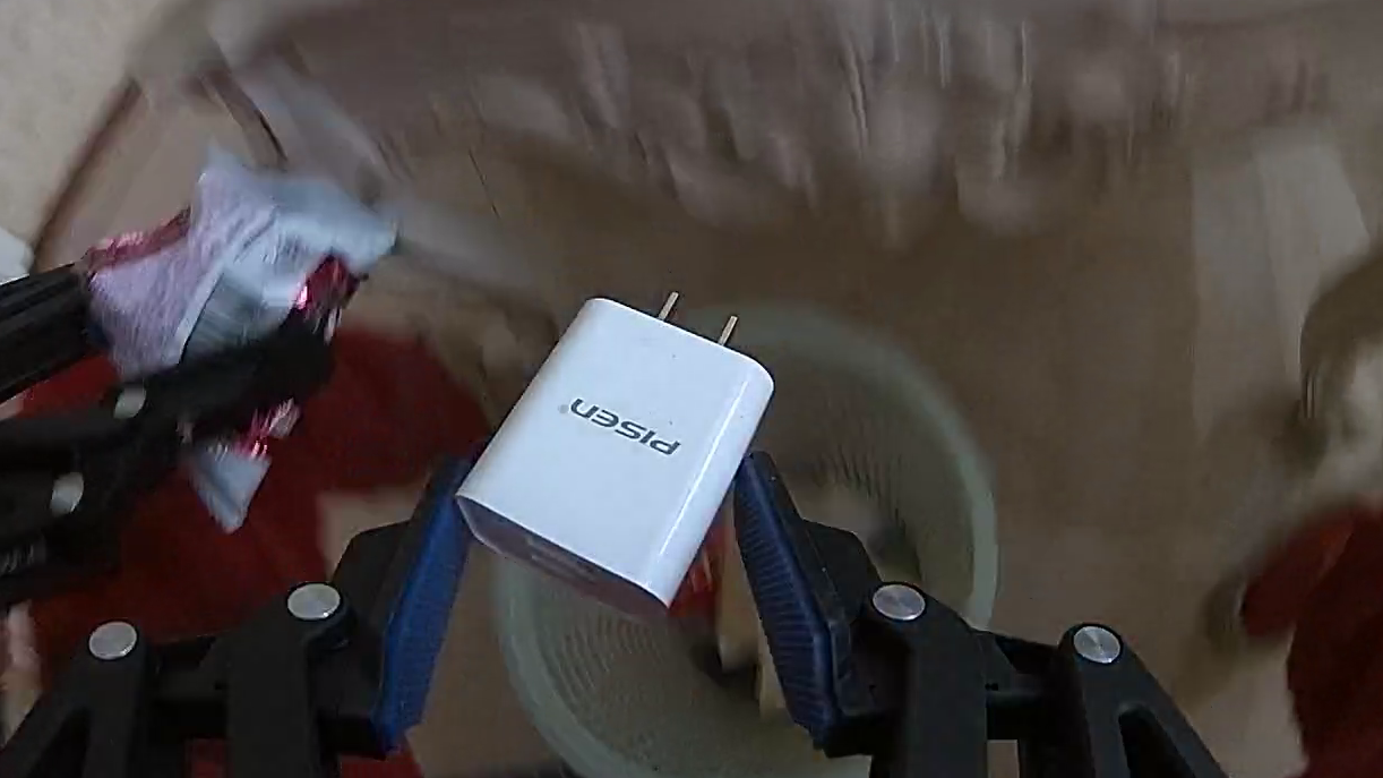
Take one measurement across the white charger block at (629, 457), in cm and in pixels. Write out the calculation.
Physical size ≈ 3.8 cm
Edge pixels: (517, 404), (721, 502)
Apparent size = √((721 − 517)² + (502 − 404)²) = 226 px
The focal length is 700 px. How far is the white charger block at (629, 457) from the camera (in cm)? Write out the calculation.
Depth = focal length × physical size ÷ apparent size = 700 × 3.8 ÷ 226 = 11.8 cm
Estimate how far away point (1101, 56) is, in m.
0.15
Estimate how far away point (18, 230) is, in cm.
198.1
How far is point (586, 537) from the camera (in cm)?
10.1
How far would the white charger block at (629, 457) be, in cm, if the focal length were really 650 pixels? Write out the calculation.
Depth = focal length × physical size ÷ apparent size = 650 × 3.8 ÷ 226 = 10.9 cm
